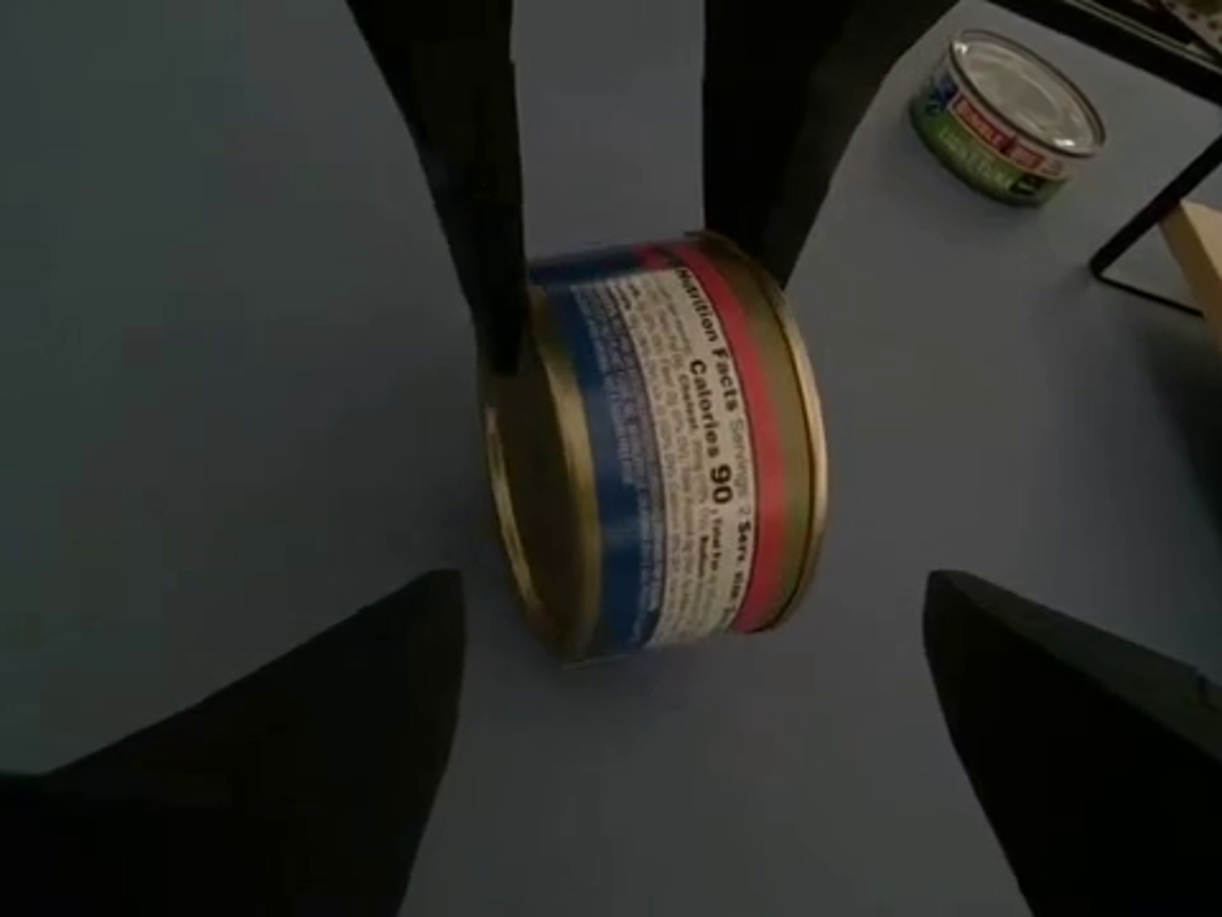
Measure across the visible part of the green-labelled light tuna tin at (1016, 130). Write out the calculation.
Real size ≈ 7.6 cm
Edge pixels: (936, 70), (1073, 172)
Apparent size = sqrt((1073 - 936)^2 + (172 - 70)^2) = 171 px
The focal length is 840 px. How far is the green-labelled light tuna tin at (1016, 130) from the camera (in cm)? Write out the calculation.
Distance from the camera = focal length * real size / apparent size = 840 * 7.6 / 171 = 37.3 cm
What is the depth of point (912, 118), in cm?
39.3
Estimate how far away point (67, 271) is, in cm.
19.9
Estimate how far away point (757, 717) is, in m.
0.201
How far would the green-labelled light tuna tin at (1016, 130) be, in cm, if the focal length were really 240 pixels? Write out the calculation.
Distance from the camera = focal length * real size / apparent size = 240 * 7.6 / 171 = 10.7 cm
